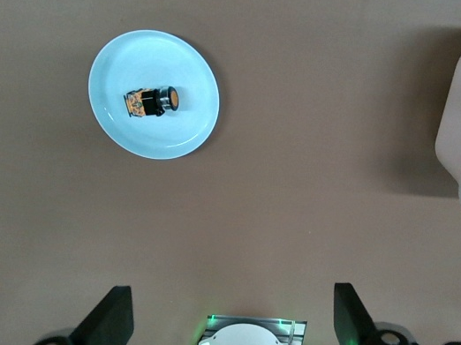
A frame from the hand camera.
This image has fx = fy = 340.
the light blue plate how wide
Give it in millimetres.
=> approximately 185 mm
